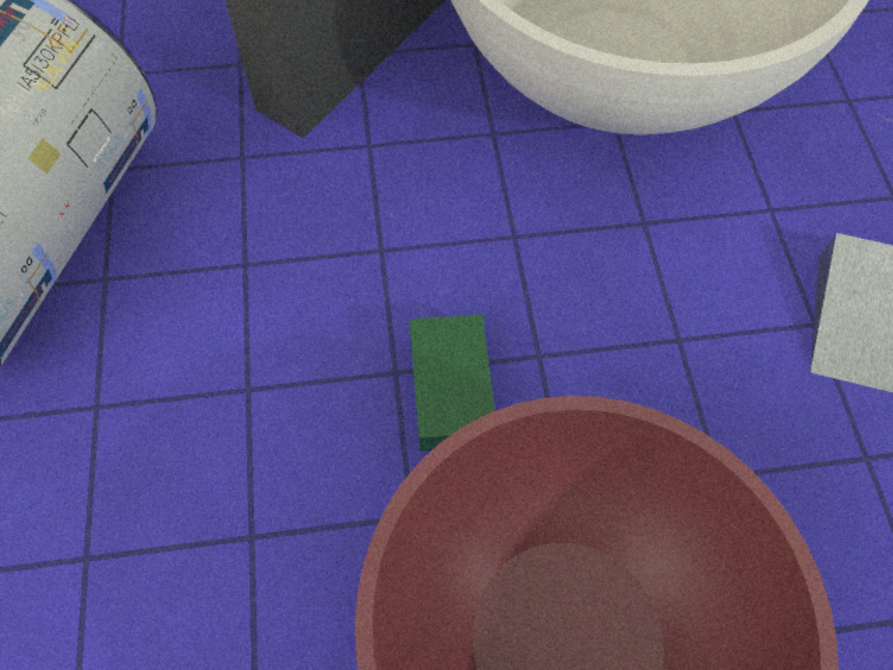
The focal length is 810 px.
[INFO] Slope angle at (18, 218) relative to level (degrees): 68 deg
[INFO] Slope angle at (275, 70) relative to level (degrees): 90 deg
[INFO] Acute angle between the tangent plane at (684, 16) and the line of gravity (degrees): 49 deg
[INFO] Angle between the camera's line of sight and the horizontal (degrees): 63 deg
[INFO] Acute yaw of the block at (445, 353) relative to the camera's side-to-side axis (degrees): 85 deg
